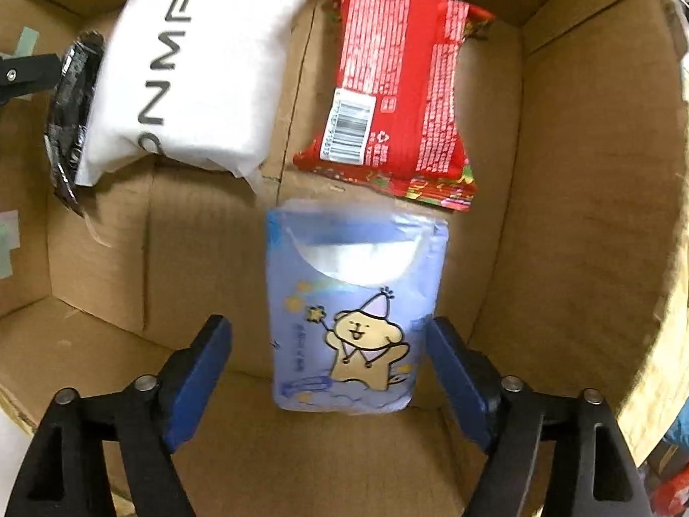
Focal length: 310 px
Check which of the blue pack located at (353, 279) and the red pack located at (389, 137) is farther from the camera. Reply in plain English. Of the blue pack located at (353, 279) and the red pack located at (389, 137), the more remote from the camera is the red pack.
Is the blue pack located at (353, 279) more than 9 cm in width? Reply YES or NO. NO
